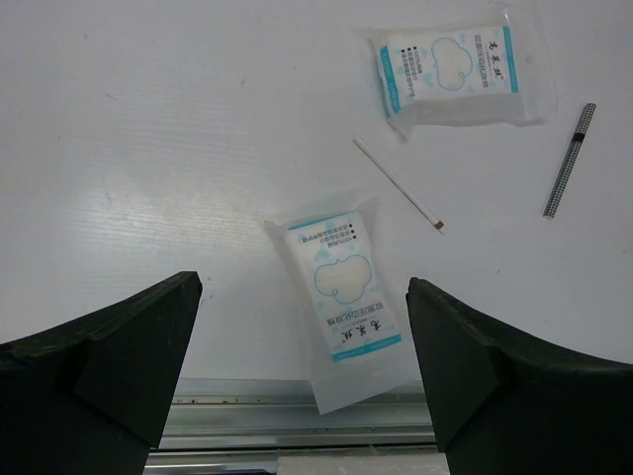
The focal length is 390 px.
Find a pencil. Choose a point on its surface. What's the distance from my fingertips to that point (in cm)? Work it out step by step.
Where the fingertips would meet: at (300, 284), depth ≈ 14.9 cm
Pencil: at (571, 160), depth ≈ 39.6 cm
Forward = object depth − fingertip depth = 39.6 − 14.9 = 24.7 cm
Right of the fingertips ≈ 26.8 cm
Down from the fingertips ≈ -9.9 cm
Total distance = √(forward² + right² + down²) = √(24.7² + 26.8² + (-9.9)²) = 37.8 cm
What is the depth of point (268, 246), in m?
0.353
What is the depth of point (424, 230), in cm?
37.4
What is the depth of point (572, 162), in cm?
39.6
